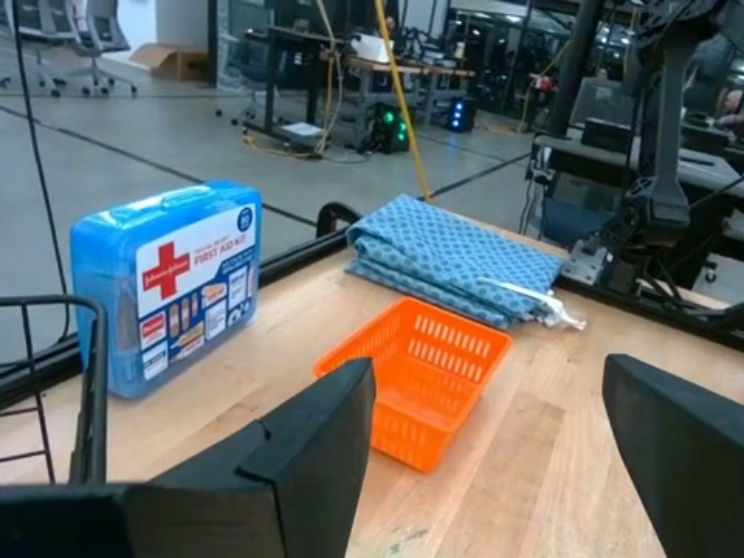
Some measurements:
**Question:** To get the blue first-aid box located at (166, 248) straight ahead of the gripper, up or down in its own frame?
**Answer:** Down.

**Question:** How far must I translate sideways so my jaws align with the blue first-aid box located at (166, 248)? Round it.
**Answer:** 20 cm to the left.

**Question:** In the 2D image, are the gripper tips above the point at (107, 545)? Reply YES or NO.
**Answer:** YES.

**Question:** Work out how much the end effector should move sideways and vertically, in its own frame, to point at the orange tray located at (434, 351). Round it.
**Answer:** 2 cm to the left, then 17 cm down.

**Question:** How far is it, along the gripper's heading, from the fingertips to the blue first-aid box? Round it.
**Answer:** 24 cm.

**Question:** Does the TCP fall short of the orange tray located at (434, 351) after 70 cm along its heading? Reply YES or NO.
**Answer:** NO.

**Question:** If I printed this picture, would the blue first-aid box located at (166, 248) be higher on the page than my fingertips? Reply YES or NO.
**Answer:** YES.

